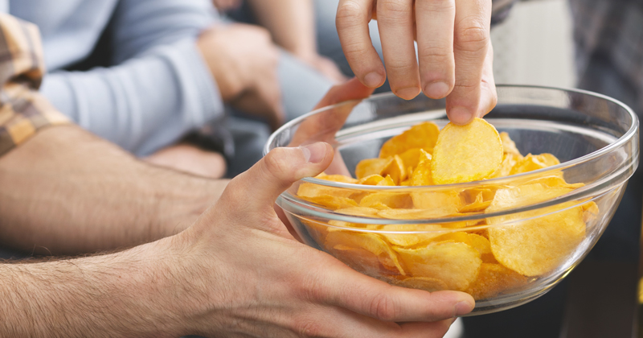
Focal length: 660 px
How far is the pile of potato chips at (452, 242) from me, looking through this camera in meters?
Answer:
0.365 m
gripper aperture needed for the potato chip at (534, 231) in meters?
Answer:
0.055 m
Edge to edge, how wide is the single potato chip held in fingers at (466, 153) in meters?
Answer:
0.048 m
